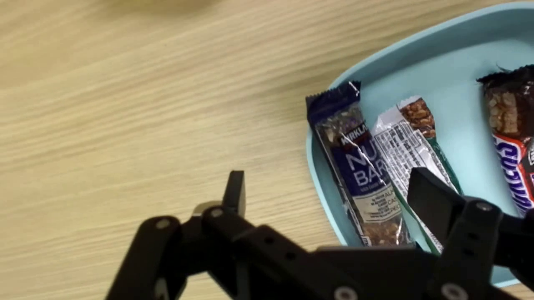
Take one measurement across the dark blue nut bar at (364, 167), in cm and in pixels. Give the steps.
Physical span ≈ 3.6 cm
Opposite edges: (334, 178), (384, 161)
Apparent span = √((384 - 334)² + (178 - 161)²) = 53 px
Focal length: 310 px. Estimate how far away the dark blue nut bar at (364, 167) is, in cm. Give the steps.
Depth = focal length · physical span / apparent span = 310 · 3.6 / 53 = 21.1 cm
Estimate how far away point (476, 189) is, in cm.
23.0
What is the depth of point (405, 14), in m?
0.209
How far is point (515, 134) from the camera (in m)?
0.199
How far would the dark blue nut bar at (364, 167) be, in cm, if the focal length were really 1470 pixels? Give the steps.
Depth = focal length · physical span / apparent span = 1470 · 3.6 / 53 = 99.8 cm
